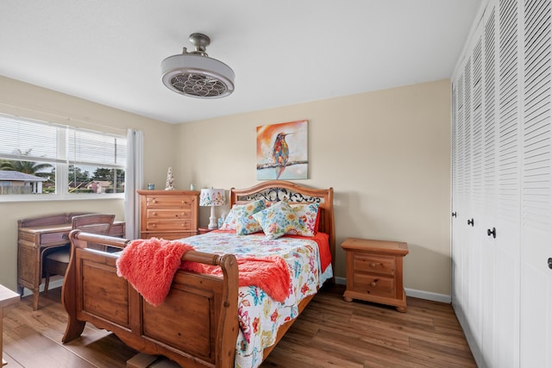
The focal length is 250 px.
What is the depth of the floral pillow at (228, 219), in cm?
334.6
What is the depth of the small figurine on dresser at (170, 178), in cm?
417.2
